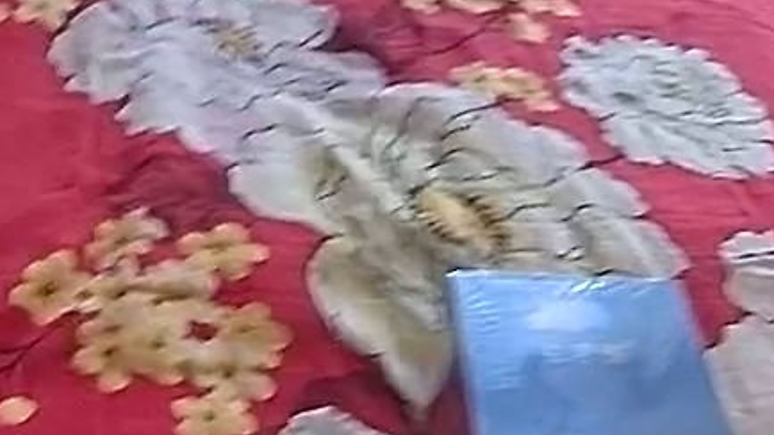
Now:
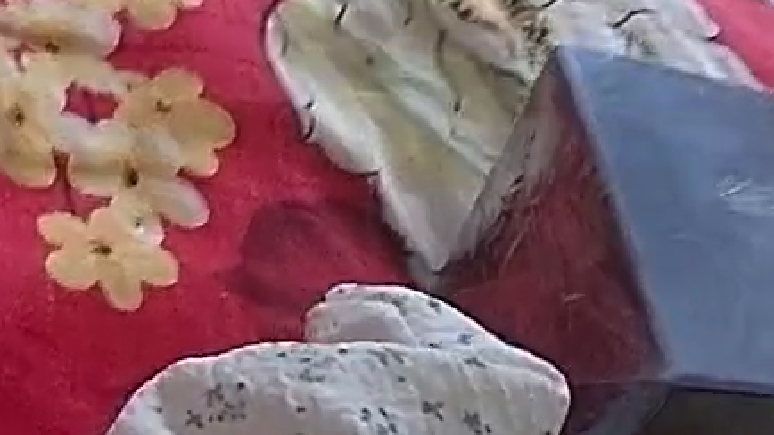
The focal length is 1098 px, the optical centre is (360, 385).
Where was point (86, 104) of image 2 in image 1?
[198, 330]
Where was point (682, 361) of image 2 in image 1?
out of view
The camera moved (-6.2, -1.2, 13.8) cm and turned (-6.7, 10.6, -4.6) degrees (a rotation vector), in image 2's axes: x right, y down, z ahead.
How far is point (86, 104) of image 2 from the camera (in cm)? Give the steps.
In image 1: (198, 330)
Lens distortion: too large to triangulate
Depth by eye ≈ 20.0 cm
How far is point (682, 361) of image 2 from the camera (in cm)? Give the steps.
In image 1: out of view, so can't triangulate
Depth by eye ≈ 14.2 cm
